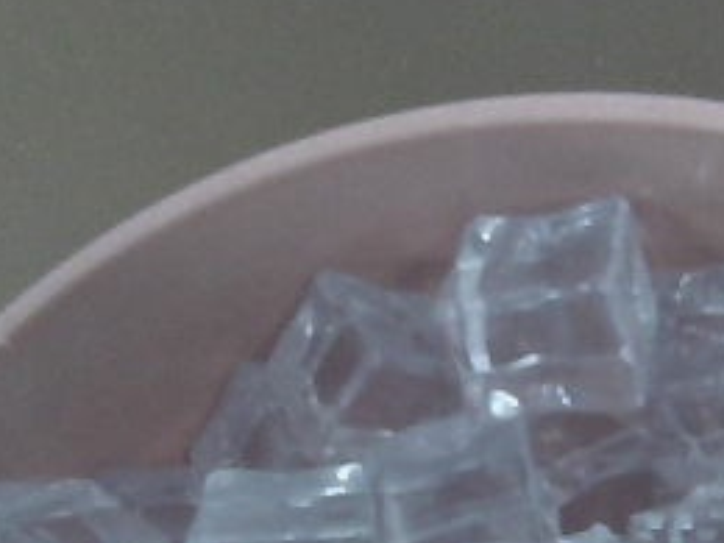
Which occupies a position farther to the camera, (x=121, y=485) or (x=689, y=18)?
(x=689, y=18)

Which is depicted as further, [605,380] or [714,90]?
[714,90]

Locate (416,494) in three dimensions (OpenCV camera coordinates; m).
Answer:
(0.007, 0.030, 0.172)

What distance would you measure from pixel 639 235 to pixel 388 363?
0.123 feet

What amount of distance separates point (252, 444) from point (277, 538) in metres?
0.014

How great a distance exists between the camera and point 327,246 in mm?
172

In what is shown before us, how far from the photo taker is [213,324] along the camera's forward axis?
17.5 cm

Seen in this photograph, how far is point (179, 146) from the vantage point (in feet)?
0.913

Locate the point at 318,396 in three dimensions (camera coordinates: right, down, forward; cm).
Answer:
(-0.6, 1.7, 17.6)

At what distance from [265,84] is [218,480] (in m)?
0.121

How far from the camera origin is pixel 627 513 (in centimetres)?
17.7

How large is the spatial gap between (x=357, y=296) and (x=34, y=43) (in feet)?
0.483

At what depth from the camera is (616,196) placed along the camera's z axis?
164 millimetres

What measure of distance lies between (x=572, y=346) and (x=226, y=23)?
14.3 centimetres

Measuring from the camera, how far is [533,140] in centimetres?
15.5

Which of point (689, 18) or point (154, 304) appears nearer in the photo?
point (154, 304)

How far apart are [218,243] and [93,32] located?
140 mm

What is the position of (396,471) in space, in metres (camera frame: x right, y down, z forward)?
(0.005, 0.027, 0.173)

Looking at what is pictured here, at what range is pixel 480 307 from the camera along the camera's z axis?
17.0cm

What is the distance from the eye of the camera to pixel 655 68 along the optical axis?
0.831ft

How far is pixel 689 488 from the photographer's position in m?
0.173
